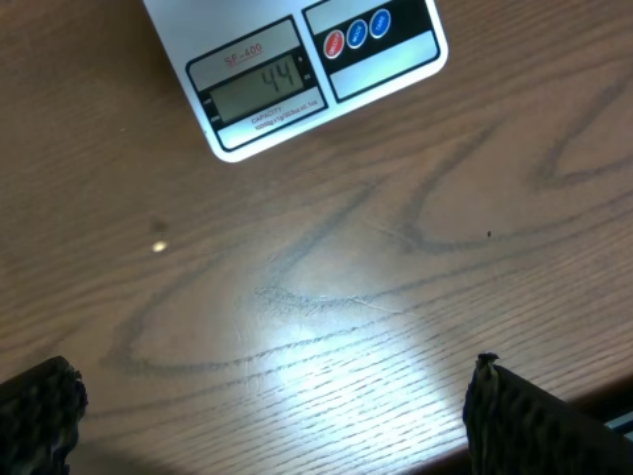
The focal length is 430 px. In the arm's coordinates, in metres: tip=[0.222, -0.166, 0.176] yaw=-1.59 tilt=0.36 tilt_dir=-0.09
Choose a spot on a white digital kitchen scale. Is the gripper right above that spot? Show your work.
White digital kitchen scale: at (282, 61)
Going straight down, the gripper lands at: (269, 262)
Error right in the picture ≈ 0.007 m
Error up in the picture ≈ 0.121 m
Picture right, in the arm's axes = (cos(yaw), sin(yaw)) = (cos(-1.59), sin(-1.59)) = (-0.019, -1.000)
Picture up, in the arm's axes = (-sin(yaw), cos(yaw)) = (1.000, -0.019)
Move = error right × picture right + error up × picture up = 0.007 × (-0.019, -1.000) + 0.121 × (1.000, -0.019) = (0.121, -0.009) m
Target = tip + move = (0.222, -0.166) + (0.121, -0.009) = (0.343, -0.175) m
Length of the move = √(0.121² + (-0.009)²) = 0.121 m
Lined up (within 0.02 m)? 0.121 ≥ 0.02, so no
